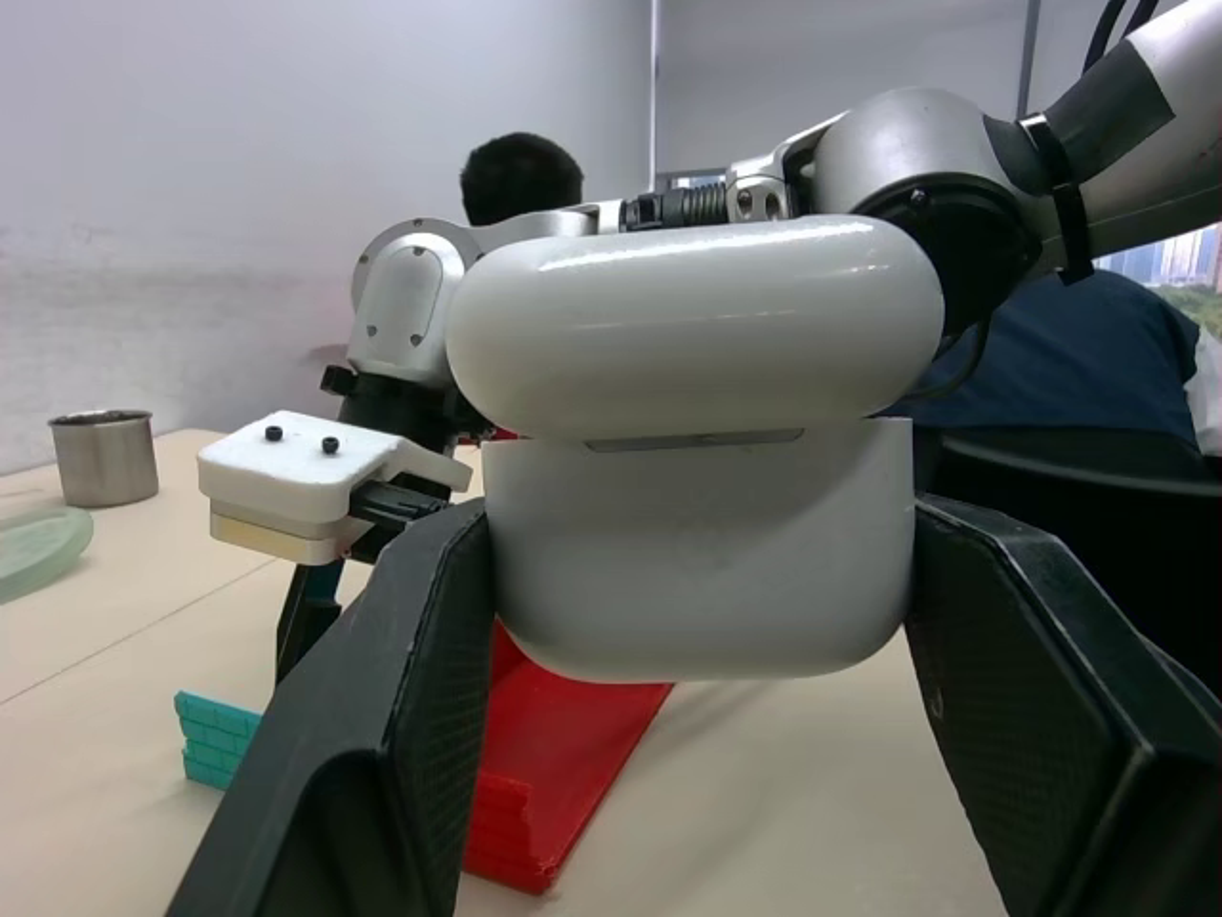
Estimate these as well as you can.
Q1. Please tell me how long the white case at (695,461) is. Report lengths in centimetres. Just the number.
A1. 5.0

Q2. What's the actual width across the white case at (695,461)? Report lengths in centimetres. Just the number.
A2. 2.8

